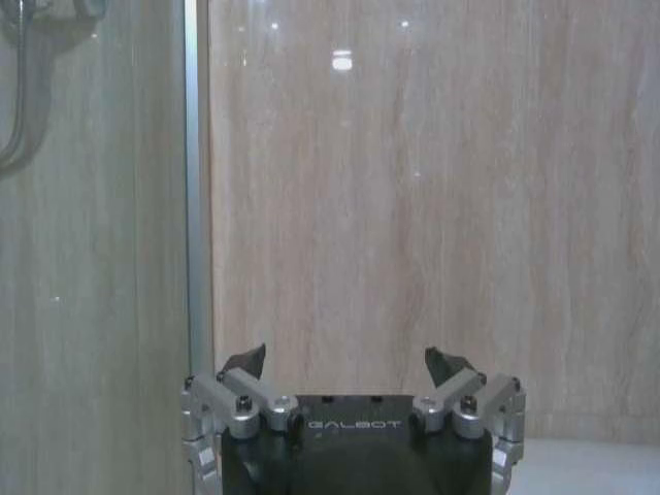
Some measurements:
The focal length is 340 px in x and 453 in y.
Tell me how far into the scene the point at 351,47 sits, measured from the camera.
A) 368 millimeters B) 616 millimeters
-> B)
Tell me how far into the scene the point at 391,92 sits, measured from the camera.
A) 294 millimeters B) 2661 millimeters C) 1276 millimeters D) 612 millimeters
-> D)
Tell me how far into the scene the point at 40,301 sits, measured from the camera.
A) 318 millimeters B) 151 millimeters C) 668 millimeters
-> C)
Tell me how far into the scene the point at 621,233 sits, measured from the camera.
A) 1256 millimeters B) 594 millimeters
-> B)
